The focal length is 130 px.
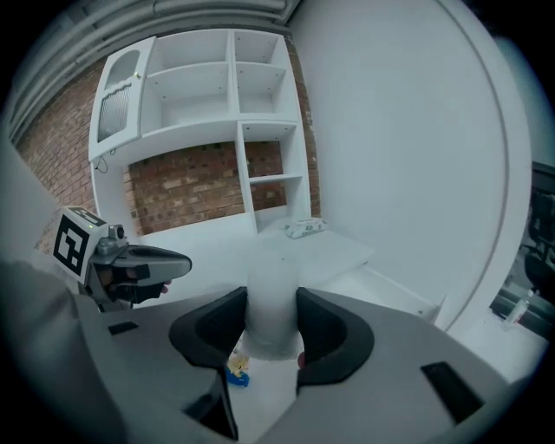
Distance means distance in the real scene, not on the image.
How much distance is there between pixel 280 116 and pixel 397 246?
0.786m

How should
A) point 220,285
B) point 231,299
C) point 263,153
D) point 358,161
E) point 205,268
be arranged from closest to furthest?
point 231,299, point 220,285, point 205,268, point 358,161, point 263,153

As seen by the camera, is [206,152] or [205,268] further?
[206,152]

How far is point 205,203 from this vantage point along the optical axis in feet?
2.364

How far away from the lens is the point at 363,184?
573 millimetres

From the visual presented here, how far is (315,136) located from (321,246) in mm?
813

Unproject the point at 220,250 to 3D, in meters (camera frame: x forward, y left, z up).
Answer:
(0.478, 0.215, -0.109)

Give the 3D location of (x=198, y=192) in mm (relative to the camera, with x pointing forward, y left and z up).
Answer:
(691, 457, 174)

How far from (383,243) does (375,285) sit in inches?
13.00

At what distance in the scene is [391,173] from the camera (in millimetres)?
430

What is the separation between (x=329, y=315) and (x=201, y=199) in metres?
0.820

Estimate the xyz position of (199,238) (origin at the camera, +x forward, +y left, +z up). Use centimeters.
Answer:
(64.0, 41.4, -9.1)

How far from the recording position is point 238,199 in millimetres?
789

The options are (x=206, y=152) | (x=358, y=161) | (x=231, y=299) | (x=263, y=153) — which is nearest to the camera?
(x=231, y=299)

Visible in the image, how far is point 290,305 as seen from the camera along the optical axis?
91 mm

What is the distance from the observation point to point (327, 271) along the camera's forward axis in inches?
11.85

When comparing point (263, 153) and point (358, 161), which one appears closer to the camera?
point (358, 161)

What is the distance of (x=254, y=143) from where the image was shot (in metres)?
0.741

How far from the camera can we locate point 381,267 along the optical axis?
559 mm

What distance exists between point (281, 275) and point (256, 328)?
5.1 cm

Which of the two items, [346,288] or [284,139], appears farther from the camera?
[284,139]

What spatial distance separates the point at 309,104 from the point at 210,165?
34.26 inches

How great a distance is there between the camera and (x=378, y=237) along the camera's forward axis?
1.821 ft
